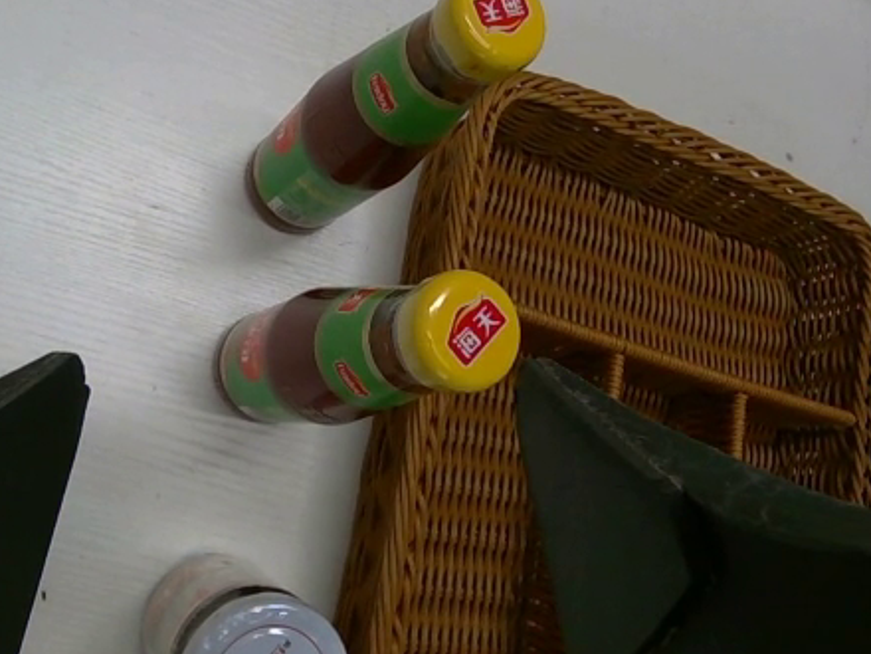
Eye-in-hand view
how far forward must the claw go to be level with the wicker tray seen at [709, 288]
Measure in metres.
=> 0.224
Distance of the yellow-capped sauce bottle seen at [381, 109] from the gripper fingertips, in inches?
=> 5.7
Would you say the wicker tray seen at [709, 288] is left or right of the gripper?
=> right
